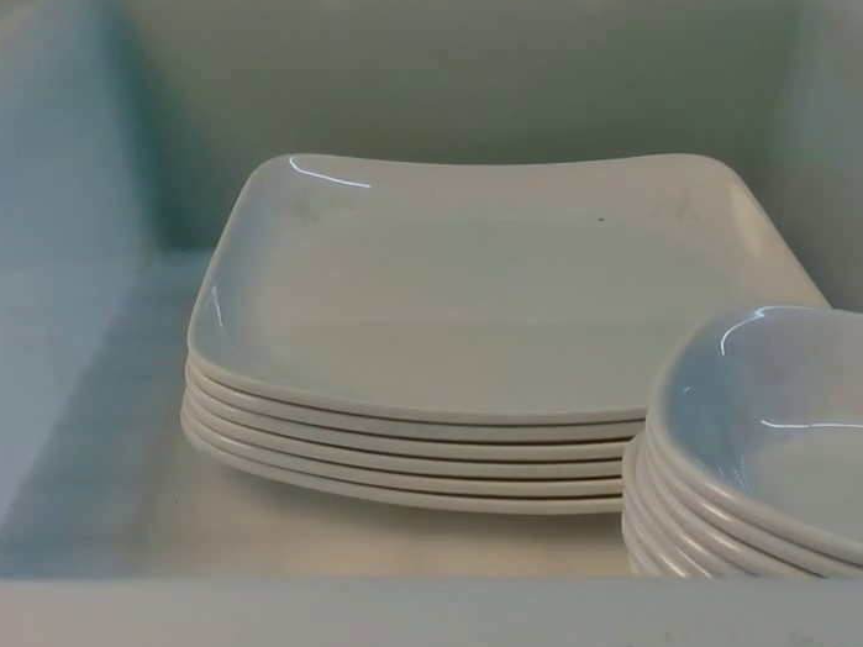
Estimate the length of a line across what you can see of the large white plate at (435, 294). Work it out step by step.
True size ≈ 23.4 cm
Edge pixels: (201, 290), (815, 288)
Size in the image = √((815 - 201)² + (290 - 288)²) = 614 px
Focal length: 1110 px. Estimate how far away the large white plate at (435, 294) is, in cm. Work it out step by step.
Distance from the camera = focal length · true size / size in the image = 1110 · 23.4 / 614 = 42.3 cm
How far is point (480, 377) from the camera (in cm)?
41.0
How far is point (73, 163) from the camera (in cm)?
46.3
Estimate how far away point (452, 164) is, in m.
0.57
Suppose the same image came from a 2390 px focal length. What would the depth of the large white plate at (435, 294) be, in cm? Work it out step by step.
Distance from the camera = focal length · true size / size in the image = 2390 · 23.4 / 614 = 91.1 cm
